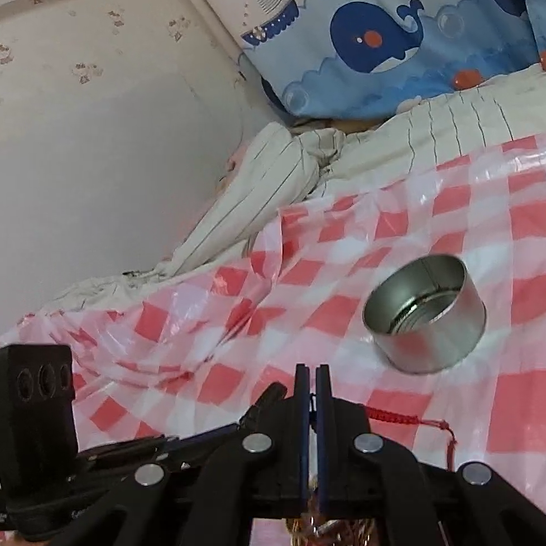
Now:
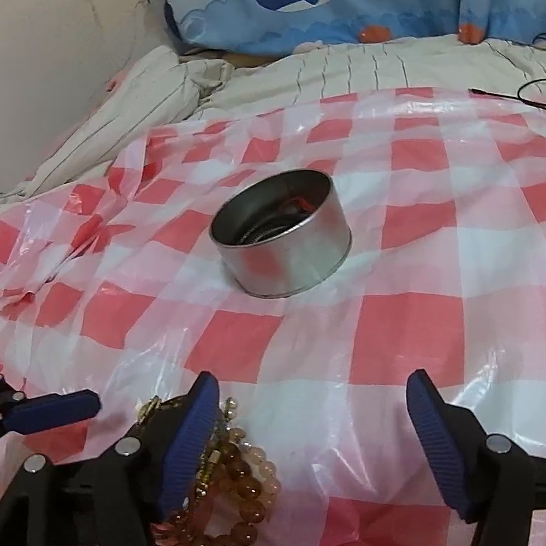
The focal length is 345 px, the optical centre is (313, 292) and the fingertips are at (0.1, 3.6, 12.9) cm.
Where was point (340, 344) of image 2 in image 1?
[480, 419]
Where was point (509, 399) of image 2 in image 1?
out of view
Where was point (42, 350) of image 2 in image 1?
[207, 424]
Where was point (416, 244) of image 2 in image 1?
[542, 319]
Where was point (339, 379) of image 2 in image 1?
[479, 449]
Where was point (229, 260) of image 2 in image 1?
[381, 343]
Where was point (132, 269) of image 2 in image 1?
[293, 354]
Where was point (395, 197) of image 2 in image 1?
[519, 270]
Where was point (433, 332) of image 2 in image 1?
out of view
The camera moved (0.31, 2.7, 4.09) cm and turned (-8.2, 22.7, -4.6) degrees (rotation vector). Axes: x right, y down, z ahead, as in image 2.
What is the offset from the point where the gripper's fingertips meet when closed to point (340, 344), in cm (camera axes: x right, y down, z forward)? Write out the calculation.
Same point in image 1: (480, 419)
Lens distortion: too large to triangulate
Depth ≈ 18.0 cm
Right of the camera = (x − centre x) × depth / focal length = (340 − 313) × 18.0 / 345 = 1.4 cm
Down from the camera = (y − centre y) × depth / focal length = (344 − 292) × 18.0 / 345 = 2.7 cm
From the fingertips = (right, down, depth) − fingertips = (1.4, 2.7, 18.0) − (0.1, 3.6, 12.9) = (1.3, -0.9, 5.1) cm
Between the fingers? no
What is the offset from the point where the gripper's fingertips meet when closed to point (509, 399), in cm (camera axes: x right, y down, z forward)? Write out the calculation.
Same point in image 1: out of view, so can't triangulate
Depth ≈ 12.9 cm
Right of the camera ≈ 8.7 cm
Down from the camera ≈ 4.7 cm
From the fingertips = (right, down, depth) − fingertips = (8.7, 4.7, 12.9) − (0.1, 3.6, 12.9) = (8.6, 1.1, 0.0) cm
Between the fingers? no
